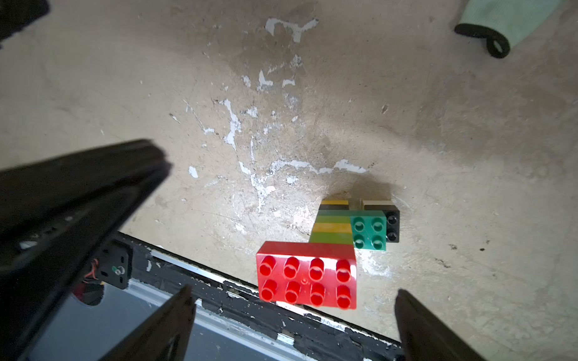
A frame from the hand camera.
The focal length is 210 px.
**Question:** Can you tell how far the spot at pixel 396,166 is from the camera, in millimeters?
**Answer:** 238 mm.

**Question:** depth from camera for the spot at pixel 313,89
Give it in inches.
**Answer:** 9.7 in.

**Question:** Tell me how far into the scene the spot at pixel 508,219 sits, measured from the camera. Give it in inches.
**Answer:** 8.7 in.

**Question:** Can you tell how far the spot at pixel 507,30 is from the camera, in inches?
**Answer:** 7.1 in.

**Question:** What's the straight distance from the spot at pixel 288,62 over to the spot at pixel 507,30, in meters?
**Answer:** 0.198 m.

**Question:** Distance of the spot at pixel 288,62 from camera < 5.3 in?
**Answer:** No.

